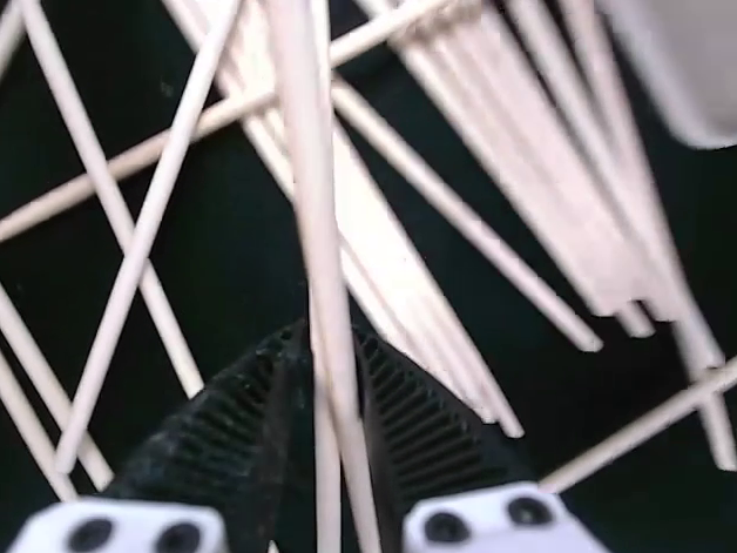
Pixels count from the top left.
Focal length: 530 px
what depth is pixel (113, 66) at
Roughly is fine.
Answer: 16 cm
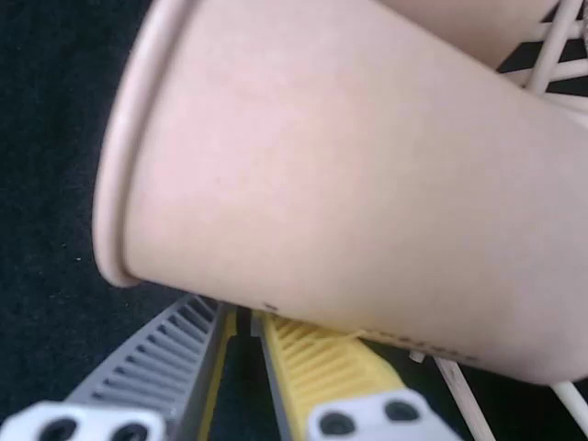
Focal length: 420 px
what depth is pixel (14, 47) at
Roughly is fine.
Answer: 14 cm
